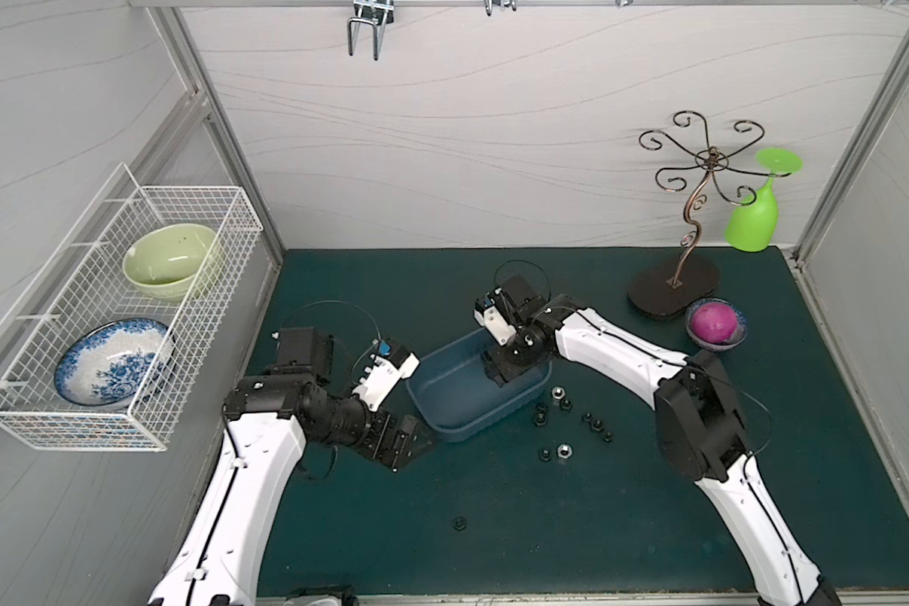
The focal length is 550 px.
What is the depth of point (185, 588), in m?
0.407
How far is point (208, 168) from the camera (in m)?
0.994
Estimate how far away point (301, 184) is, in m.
1.113
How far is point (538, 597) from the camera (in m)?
0.815
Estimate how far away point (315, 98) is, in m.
0.982
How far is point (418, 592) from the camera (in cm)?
79.8
